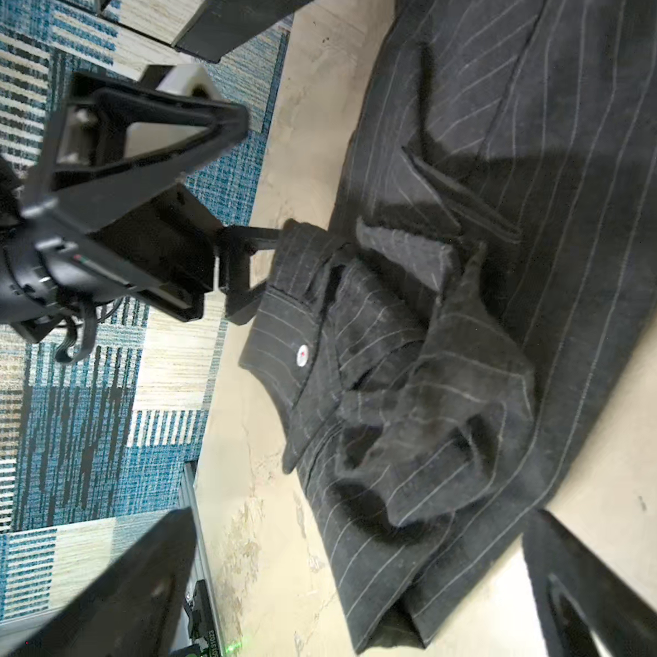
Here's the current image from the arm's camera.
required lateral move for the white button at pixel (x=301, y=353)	Left
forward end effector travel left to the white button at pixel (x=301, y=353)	0.126 m
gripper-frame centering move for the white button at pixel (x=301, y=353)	Left by 0.031 m, down by 0.029 m
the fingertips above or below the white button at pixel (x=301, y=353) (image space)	Below
